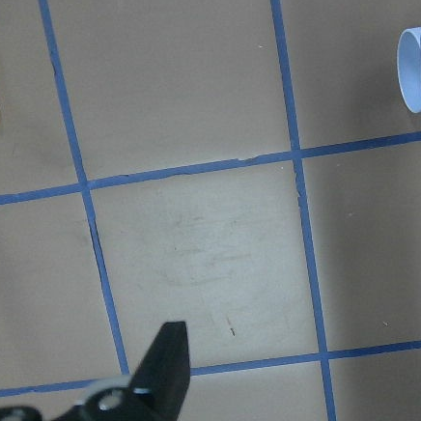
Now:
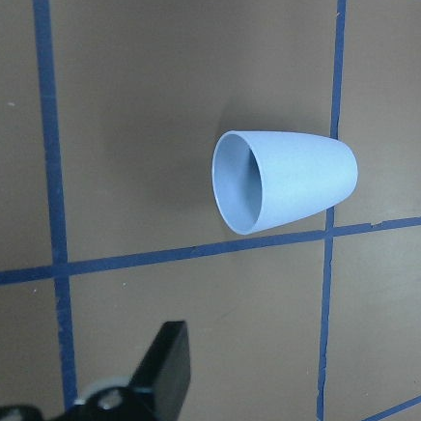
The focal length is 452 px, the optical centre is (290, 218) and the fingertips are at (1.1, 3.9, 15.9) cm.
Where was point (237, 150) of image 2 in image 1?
[413, 50]
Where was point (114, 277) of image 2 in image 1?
[331, 160]
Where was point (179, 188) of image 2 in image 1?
[373, 90]
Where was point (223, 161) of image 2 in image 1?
[407, 63]
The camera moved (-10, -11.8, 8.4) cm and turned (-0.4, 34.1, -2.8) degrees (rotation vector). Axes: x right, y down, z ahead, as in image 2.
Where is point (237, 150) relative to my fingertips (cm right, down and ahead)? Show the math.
Match in image 1: (413, 50)
Lens distortion: small
With the camera's turn undone = (413, 50) rotated by (0.4, -34.1, 2.8) degrees = (144, 43)
Parallax in y = 43 - 150 = -107 px
Pixels from centre = 43 - 218 = -175 px
Depth = (focal length * move down - pixels from centre * move ahead) / parallax = (452 * (-11.8) - (-175) * 8.4) / (-107) = (-5333.6 - (-1470)) / (-107) = -3863.6 / (-107) = 36.1 cm
Right of the camera = (x - centre x) * depth / focal length = (237 - 290) * 36.1 / 452 = -4.2 cm
Down from the camera = (y - centre y) * depth / focal length = (150 - 218) * 36.1 / 452 = -5.4 cm
Offset = (right, down, depth) - fingertips = (-4.2, -5.4, 36.1) - (1.1, 3.9, 15.9) = (-5.3, -9.3, 20.2) cm
Would the fingertips close on that exact spot? no
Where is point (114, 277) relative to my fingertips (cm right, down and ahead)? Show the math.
Match in image 1: (331, 160)
Lens distortion: small
With the camera's turn undone = (331, 160) rotated by (0.4, -34.1, 2.8) degrees = (44, 144)
Parallax in y = 144 - 277 = -133 px
Pixels from centre = 144 - 218 = -74 px
Depth = (focal length * move down - pixels from centre * move ahead) / parallax = (452 * (-11.8) - (-74) * 8.4) / (-133) = (-5333.6 - (-621.6)) / (-133) = -4712 / (-133) = 35.4 cm
Right of the camera = (x - centre x) * depth / focal length = (114 - 290) * 35.4 / 452 = -13.8 cm
Down from the camera = (y - centre y) * depth / focal length = (277 - 218) * 35.4 / 452 = 4.6 cm
Offset = (right, down, depth) - fingertips = (-13.8, 4.6, 35.4) - (1.1, 3.9, 15.9) = (-14.9, 0.7, 19.5) cm
Would the fingertips close on that exact spot? no
